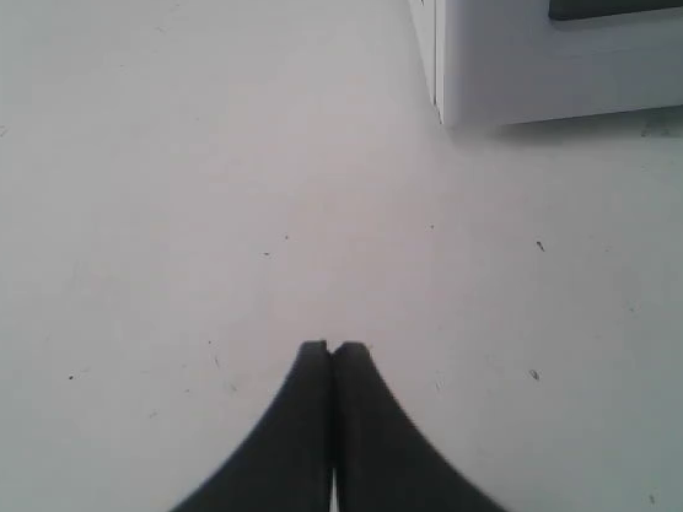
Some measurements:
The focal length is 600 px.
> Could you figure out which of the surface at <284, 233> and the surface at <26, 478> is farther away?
surface at <284, 233>
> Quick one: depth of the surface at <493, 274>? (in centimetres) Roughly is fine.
28
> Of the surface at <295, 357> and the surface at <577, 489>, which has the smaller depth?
surface at <577, 489>
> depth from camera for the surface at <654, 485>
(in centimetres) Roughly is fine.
21
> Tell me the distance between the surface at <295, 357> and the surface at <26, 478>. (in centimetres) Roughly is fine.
11
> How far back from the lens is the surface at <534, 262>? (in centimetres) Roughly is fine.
28
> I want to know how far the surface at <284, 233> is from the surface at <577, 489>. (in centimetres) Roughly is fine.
17
